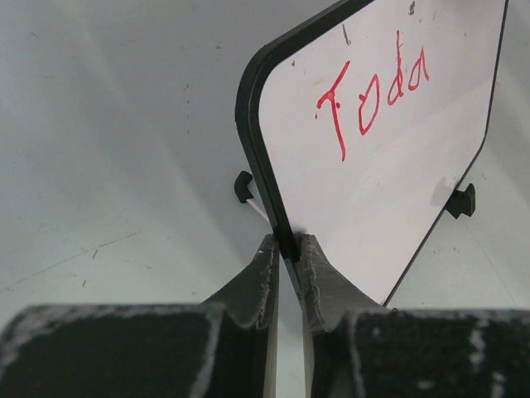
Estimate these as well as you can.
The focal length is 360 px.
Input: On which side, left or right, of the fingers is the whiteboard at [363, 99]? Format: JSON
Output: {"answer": "right"}
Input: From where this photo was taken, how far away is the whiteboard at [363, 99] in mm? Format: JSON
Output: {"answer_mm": 152}
